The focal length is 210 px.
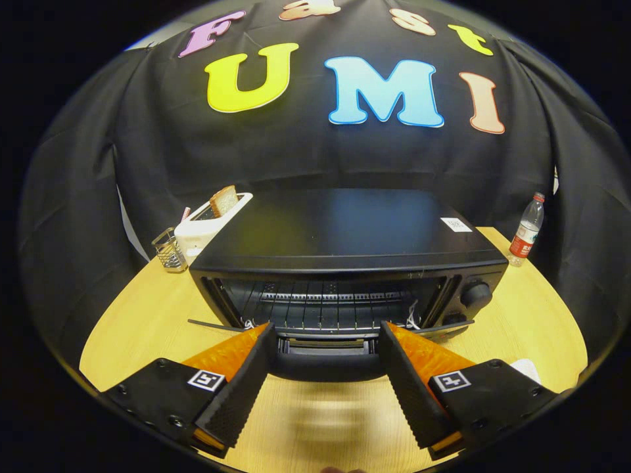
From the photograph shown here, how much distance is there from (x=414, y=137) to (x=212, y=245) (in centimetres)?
60.8

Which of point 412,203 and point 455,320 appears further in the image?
point 412,203

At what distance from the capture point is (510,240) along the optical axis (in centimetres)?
64.4

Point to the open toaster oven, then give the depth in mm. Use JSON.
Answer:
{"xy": [348, 263], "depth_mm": 169}

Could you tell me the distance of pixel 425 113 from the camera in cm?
46.3

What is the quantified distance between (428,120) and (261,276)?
0.66 metres

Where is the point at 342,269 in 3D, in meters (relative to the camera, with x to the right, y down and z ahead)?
(0.021, 0.029, 0.163)

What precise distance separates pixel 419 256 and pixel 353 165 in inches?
18.78

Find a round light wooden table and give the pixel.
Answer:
(131, 328)

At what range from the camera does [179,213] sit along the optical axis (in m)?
0.66

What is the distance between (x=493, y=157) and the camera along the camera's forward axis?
49.2 centimetres

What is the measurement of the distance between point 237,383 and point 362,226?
20.4 cm

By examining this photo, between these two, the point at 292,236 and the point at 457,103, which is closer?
the point at 292,236

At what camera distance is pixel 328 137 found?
0.54 m

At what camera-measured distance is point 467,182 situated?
558mm

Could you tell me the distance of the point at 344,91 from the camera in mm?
459

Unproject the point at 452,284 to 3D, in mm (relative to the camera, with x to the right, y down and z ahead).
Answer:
(133, 53, 170)

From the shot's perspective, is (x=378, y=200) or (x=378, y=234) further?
(x=378, y=200)

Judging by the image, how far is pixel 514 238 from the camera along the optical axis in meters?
0.37
